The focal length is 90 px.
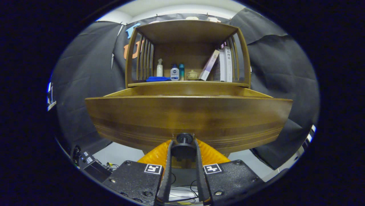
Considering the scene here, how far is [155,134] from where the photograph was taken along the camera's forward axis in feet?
0.509

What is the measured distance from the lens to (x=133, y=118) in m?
0.146

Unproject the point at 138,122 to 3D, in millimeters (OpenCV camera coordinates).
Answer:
(-84, 38, 149)

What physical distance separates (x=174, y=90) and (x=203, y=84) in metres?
0.118

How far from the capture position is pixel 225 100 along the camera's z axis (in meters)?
0.133

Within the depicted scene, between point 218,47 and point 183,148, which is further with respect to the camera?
point 218,47

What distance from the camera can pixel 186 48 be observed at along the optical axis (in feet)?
1.947

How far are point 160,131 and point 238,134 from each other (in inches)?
5.95

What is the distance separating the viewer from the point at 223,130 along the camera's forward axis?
0.493ft

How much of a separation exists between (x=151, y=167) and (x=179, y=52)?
757 mm

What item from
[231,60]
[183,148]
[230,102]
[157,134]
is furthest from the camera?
[231,60]

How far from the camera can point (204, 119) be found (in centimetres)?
14.4

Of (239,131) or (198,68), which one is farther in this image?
(198,68)

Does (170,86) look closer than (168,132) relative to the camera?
No

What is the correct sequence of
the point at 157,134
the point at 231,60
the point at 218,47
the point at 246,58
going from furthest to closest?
the point at 218,47 > the point at 231,60 > the point at 246,58 > the point at 157,134

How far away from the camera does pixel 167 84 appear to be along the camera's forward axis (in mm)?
348

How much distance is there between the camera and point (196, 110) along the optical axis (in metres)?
0.139

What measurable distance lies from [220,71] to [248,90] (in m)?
0.250

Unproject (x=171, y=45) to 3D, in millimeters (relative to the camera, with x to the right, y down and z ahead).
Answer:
(-108, -541, 581)

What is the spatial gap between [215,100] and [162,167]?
12.2 cm

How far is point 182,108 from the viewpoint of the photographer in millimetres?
138

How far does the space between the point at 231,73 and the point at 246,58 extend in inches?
6.57

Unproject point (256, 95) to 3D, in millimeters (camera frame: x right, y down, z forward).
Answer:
(249, -36, 244)
